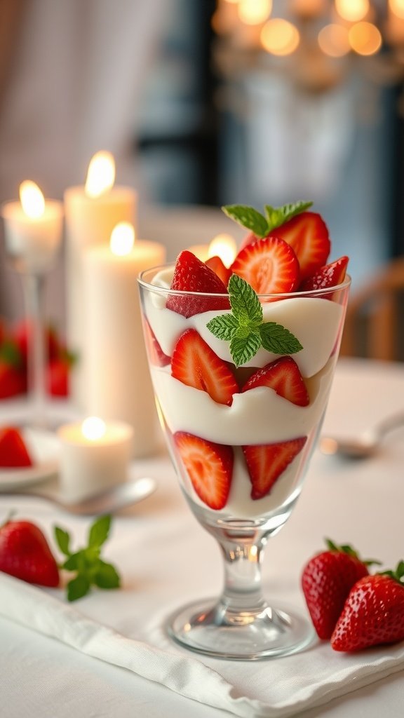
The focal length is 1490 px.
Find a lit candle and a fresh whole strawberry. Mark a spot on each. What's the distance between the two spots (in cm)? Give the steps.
Lit candle: at (86, 233), depth ≈ 106.6 cm
Fresh whole strawberry: at (330, 585), depth ≈ 68.4 cm
Gap across the image ≈ 24.0 cm
Depth gap = 106.6 - 68.4 = 38.2 cm
Straight-line distance = sqrt(gap across the image^2 + depth gap^2) = sqrt(24.0^2 + 38.2^2) = 45.1 cm
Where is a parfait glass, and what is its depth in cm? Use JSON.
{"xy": [239, 449], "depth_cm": 65.9}
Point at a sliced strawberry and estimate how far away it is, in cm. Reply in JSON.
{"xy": [207, 468], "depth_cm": 66.9}
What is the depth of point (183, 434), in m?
0.676
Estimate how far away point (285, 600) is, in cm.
73.5
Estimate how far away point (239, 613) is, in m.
0.704
